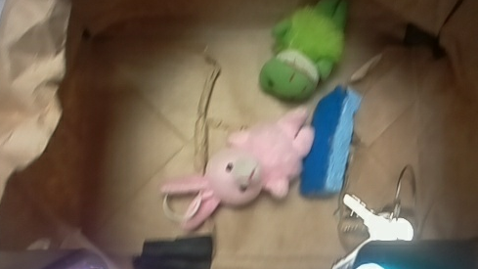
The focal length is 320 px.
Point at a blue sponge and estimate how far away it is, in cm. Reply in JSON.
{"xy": [328, 143], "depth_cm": 21.1}
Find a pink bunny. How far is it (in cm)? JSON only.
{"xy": [244, 172], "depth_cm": 19.5}
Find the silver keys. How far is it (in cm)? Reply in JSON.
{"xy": [378, 225], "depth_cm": 22.8}
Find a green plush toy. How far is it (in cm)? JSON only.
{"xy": [300, 54], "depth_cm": 21.7}
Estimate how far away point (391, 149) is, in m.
0.239
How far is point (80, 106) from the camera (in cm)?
23.9
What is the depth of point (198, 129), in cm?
23.9
